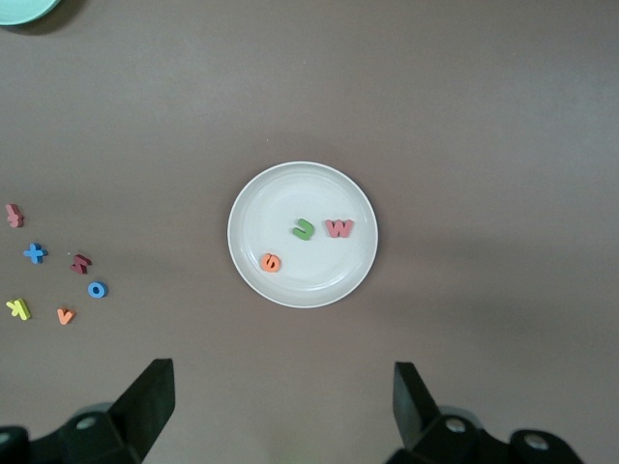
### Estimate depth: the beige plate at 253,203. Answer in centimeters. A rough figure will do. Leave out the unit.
50

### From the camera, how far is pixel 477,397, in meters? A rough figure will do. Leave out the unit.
0.56

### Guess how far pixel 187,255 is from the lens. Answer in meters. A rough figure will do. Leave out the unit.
0.54

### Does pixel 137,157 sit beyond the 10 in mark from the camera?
yes

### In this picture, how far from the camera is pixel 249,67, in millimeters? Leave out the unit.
473

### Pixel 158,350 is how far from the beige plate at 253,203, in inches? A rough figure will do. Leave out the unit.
11

